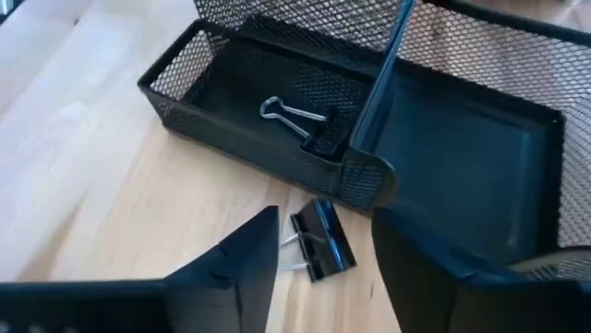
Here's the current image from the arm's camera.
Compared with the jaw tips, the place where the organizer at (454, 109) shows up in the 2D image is higher.
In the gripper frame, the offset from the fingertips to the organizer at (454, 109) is 7.9 cm right, 2.6 cm up and 7.9 cm forward.
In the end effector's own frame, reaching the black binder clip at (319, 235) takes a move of 0.2 cm left, 2.3 cm down and 2.4 cm forward.
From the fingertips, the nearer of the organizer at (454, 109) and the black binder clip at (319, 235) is the black binder clip.
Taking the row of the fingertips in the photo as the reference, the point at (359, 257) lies below it.
